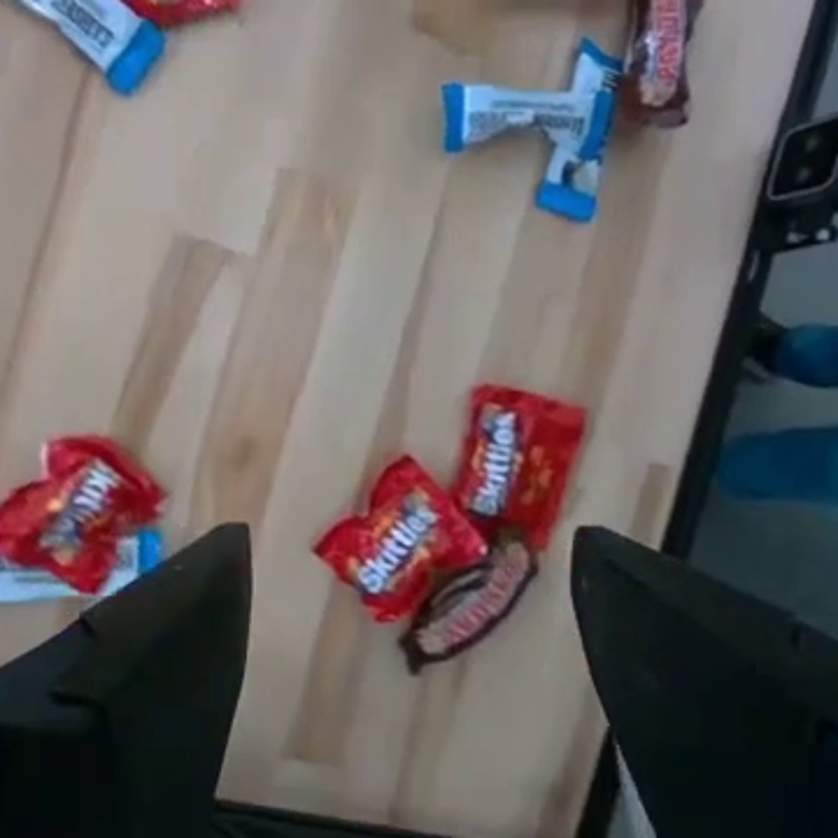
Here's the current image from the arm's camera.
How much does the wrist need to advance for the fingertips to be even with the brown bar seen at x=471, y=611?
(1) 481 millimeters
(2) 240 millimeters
2
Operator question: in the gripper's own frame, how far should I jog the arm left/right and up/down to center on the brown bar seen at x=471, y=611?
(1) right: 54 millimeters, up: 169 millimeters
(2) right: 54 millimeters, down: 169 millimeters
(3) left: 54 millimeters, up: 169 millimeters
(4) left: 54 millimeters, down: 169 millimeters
2
